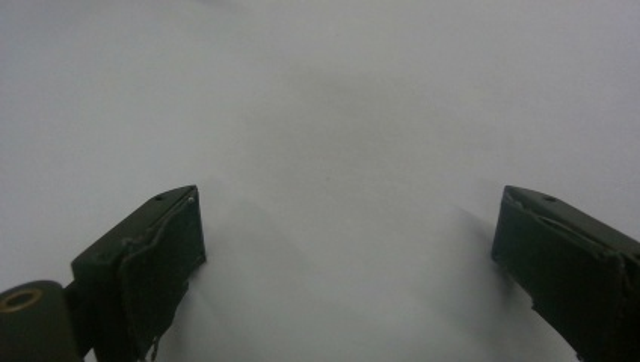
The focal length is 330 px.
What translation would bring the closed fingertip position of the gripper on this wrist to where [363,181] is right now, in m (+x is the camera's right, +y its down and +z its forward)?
(0.008, -0.006, 0.014)

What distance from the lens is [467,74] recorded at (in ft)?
0.482

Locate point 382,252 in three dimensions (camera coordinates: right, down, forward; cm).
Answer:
(2.2, 2.5, 11.6)

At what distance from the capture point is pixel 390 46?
15.4 centimetres

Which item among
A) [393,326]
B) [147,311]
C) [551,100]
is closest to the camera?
[147,311]

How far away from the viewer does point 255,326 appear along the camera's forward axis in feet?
0.347

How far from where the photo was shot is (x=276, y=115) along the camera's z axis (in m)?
0.138

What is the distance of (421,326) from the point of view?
0.107 m

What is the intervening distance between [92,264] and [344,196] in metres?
0.084

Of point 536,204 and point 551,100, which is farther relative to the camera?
point 551,100

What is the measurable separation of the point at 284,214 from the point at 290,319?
36 mm

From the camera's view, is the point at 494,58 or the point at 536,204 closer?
the point at 536,204

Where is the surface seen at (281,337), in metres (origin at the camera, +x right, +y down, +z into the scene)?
(-0.012, 0.050, 0.104)

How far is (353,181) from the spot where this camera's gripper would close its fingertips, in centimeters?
1.6

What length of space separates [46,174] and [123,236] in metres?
0.096

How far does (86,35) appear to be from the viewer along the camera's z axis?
0.520 feet

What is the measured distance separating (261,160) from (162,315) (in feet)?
0.235

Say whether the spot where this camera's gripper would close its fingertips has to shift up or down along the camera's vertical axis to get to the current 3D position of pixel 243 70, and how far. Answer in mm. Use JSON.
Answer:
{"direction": "up", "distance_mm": 57}

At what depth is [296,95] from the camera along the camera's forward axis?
142 millimetres

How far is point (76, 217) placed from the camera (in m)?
0.121

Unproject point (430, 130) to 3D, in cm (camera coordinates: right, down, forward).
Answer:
(4.6, -2.1, 13.5)

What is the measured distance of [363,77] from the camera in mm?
146

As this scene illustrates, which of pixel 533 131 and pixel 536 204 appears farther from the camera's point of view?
pixel 533 131

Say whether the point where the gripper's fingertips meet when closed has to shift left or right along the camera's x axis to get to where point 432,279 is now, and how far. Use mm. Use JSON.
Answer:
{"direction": "right", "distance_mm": 30}

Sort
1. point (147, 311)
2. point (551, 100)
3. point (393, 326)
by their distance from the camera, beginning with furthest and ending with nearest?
1. point (551, 100)
2. point (393, 326)
3. point (147, 311)

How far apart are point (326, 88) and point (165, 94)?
0.071 m

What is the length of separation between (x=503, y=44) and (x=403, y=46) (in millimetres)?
47
